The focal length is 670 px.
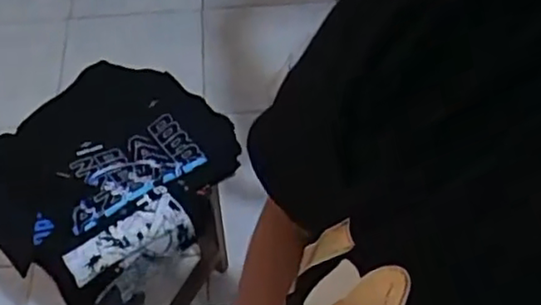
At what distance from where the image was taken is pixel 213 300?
4.640 ft

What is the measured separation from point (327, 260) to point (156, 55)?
1.586 metres

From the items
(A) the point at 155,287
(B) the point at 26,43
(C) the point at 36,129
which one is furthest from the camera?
(B) the point at 26,43

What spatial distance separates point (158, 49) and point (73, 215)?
98.9cm

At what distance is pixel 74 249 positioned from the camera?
873 mm

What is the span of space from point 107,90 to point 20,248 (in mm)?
265

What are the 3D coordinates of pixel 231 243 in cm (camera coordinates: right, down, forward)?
(-8.3, 19.1, 141.6)

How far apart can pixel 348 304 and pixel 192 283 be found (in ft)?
3.631

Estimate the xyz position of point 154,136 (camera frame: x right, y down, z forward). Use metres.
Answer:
(-0.172, -0.023, 0.979)

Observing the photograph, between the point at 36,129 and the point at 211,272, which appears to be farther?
the point at 211,272

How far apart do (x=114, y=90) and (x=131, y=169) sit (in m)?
0.144

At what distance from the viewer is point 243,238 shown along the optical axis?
4.702 ft

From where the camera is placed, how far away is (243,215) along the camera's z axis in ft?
4.650

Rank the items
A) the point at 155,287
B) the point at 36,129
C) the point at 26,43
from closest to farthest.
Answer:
1. the point at 36,129
2. the point at 155,287
3. the point at 26,43

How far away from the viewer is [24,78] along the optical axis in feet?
5.618

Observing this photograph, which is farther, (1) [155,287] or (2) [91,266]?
(1) [155,287]

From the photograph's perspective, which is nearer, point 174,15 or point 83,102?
point 83,102

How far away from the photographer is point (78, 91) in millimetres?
1005

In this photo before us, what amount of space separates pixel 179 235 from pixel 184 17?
1002 millimetres

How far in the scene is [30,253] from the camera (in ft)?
3.100

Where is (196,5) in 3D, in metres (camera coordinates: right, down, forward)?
(-0.202, -0.402, 1.804)

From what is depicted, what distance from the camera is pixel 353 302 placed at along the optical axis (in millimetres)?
260

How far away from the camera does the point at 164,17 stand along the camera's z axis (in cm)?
180.0
